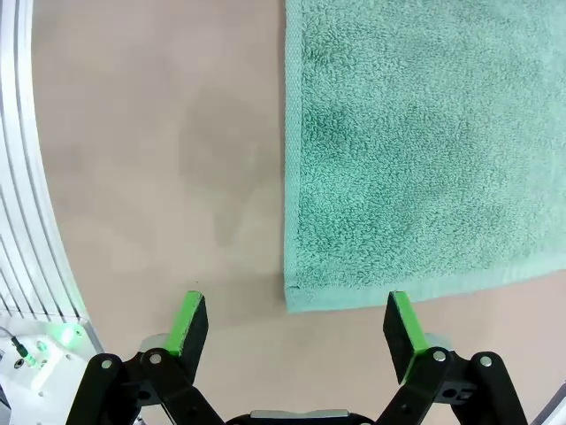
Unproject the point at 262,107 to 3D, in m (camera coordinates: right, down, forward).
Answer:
(-0.010, -0.052, 0.142)

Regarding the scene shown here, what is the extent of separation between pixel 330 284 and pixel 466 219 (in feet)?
0.305

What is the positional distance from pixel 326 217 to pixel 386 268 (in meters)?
0.052

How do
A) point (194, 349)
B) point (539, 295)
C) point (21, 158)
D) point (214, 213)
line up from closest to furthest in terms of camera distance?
point (194, 349) < point (214, 213) < point (539, 295) < point (21, 158)

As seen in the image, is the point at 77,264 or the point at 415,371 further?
the point at 77,264

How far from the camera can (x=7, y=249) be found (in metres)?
0.307

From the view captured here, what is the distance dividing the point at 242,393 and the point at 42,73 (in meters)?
0.252

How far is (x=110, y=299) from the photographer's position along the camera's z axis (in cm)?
17.8

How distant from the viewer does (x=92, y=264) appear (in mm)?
167

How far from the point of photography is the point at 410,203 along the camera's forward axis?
167 mm

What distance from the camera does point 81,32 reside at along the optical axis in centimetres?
11.6

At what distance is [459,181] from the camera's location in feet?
0.537

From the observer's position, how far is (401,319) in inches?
4.60

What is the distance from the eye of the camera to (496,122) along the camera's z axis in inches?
5.93

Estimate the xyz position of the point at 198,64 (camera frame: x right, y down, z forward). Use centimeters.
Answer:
(-3.9, -7.1, 13.1)

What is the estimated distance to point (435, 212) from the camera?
0.559 feet

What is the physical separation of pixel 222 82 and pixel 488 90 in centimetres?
14.3

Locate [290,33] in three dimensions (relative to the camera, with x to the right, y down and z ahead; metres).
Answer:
(0.003, -0.084, 0.128)

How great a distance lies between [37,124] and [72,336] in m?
0.340

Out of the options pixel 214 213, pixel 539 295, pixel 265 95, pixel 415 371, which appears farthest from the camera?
pixel 539 295

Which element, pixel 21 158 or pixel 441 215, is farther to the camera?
pixel 21 158

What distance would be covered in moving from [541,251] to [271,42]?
240 millimetres

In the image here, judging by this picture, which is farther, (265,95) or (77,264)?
(77,264)
